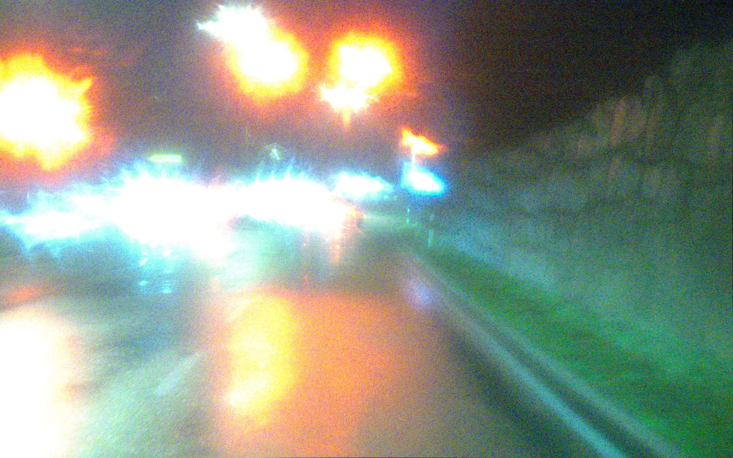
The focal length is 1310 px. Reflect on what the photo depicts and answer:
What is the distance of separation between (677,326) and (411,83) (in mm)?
35121

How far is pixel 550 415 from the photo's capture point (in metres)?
9.59

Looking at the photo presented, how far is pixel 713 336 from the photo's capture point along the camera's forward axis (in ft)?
35.5

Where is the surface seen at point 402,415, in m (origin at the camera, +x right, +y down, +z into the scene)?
(0.27, 1.35, 9.35)

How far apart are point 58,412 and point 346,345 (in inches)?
184

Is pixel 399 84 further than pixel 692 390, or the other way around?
pixel 399 84

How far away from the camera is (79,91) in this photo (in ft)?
185

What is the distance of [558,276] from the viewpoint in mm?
19007

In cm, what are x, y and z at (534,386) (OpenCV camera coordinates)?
(144, 137, 1107)

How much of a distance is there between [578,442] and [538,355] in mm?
4499

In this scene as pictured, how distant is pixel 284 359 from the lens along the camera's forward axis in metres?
12.6

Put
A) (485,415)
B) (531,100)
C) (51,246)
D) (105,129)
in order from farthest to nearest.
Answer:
(105,129)
(531,100)
(51,246)
(485,415)

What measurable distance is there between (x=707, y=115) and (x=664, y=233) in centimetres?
161

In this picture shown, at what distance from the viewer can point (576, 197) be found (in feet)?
60.7

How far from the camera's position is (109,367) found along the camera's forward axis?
1129cm

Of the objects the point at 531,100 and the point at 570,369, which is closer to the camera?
the point at 570,369

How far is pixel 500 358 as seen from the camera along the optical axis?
12.9 m

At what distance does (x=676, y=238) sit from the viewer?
12.5m

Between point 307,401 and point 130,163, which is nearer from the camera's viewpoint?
point 307,401

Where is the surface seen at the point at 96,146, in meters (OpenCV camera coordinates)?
(-11.30, -3.26, 55.27)

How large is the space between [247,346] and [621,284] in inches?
168

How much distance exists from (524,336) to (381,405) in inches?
211

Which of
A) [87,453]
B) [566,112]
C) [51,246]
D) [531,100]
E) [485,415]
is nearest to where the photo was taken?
[87,453]
